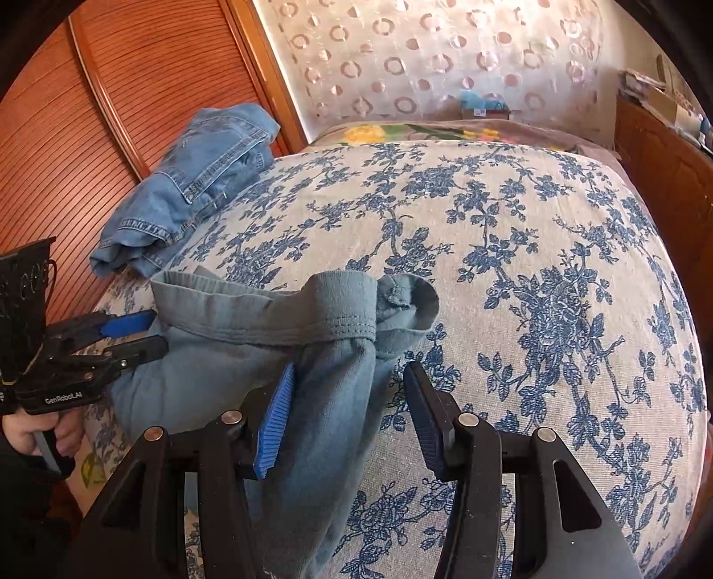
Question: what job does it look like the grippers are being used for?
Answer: folding clothes on a bed

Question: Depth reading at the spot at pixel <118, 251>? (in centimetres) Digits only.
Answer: 23.1

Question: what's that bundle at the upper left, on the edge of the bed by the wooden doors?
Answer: it's a folded piece of blue denim clothing.

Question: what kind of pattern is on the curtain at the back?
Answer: it has rings and dots scattered over a pale background.

